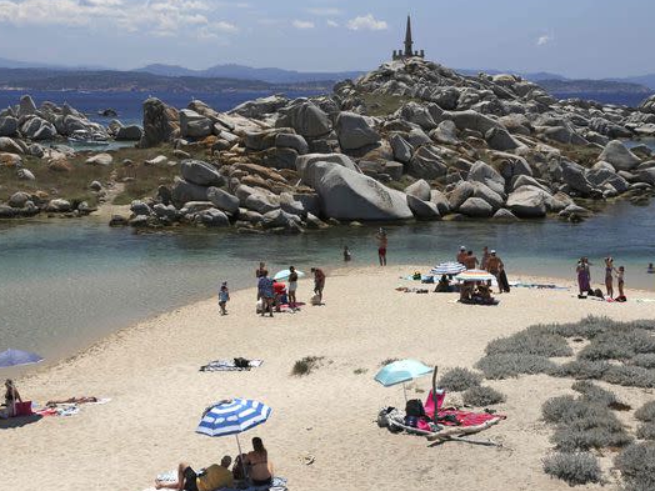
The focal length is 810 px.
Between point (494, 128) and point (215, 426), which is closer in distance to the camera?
point (215, 426)

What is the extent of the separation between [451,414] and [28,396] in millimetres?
12249

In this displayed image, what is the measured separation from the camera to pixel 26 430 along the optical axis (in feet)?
65.7

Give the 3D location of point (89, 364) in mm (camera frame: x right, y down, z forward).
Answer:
(-7623, 3806, 26166)

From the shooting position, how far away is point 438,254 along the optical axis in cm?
4605

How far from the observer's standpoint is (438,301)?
32041mm

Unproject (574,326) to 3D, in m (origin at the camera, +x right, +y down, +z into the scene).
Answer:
(7.79, 2.56, 25.44)

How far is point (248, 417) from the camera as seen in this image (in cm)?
1586

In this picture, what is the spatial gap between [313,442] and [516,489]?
4811mm

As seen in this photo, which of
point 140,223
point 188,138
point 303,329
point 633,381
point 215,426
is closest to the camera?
point 215,426

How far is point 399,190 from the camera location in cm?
6049

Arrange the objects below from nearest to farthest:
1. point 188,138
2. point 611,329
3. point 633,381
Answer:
point 633,381 → point 611,329 → point 188,138

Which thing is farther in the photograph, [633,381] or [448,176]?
[448,176]

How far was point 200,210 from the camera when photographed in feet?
179

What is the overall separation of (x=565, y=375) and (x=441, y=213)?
36.9 meters

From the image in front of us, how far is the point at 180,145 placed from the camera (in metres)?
67.0

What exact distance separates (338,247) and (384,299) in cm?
1488

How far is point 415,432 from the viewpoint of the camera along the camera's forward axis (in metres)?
17.7

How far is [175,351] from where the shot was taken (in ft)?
88.7

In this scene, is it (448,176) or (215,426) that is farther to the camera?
(448,176)

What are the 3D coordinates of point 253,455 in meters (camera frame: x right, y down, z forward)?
(-1.44, 4.06, 15.68)

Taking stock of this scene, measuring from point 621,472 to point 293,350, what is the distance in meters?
13.1

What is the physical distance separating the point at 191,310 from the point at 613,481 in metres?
21.3
